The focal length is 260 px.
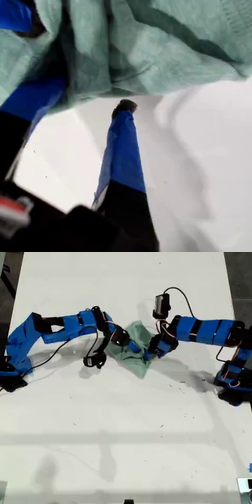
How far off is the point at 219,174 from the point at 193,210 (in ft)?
0.159

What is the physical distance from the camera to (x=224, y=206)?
0.205m

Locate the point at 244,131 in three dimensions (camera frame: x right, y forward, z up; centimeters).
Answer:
(7.2, 16.1, -0.3)

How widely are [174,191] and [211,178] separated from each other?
0.110 ft

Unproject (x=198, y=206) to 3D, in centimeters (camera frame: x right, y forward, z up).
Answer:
(5.8, 21.3, -6.5)

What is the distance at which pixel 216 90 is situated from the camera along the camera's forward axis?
0.488 feet

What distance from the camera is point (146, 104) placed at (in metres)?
0.165

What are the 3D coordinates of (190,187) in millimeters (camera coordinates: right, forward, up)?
(49, 202, -48)

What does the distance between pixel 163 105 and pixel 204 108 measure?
2.4cm

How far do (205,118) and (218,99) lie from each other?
15 mm

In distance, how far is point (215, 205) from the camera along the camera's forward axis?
207 mm

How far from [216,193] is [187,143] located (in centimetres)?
5.2

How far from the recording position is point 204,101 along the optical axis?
6.09 inches

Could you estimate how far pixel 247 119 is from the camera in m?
0.156

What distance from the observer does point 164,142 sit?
180 millimetres

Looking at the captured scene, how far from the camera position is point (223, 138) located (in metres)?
0.167

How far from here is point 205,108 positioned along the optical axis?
0.515 feet

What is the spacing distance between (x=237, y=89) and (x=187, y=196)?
0.324ft
